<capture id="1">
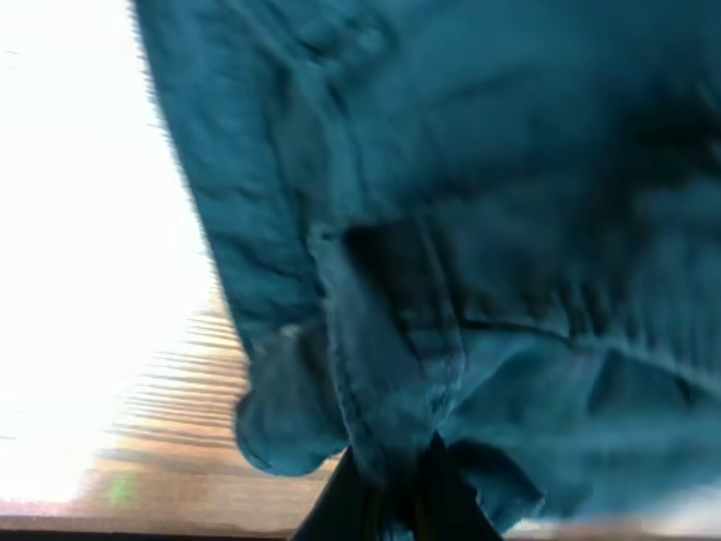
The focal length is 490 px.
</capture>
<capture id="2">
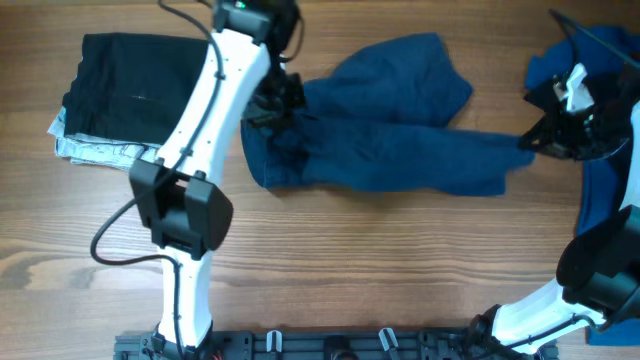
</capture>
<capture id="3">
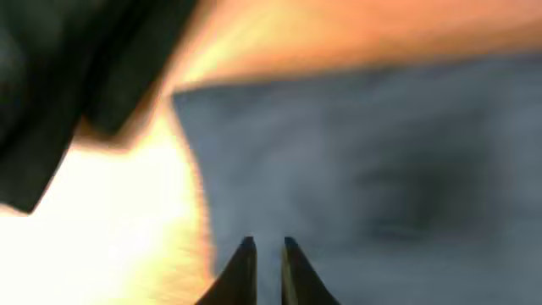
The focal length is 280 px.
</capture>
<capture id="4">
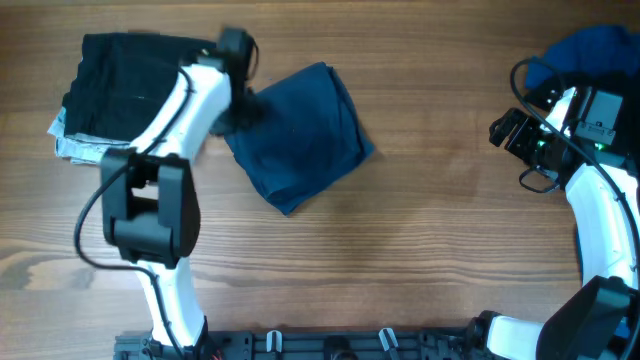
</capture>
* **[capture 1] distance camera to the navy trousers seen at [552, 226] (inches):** 9.0
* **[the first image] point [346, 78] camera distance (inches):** 8.4
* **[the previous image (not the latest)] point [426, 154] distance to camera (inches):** 6.1
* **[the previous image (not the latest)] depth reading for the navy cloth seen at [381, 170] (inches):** 6.2
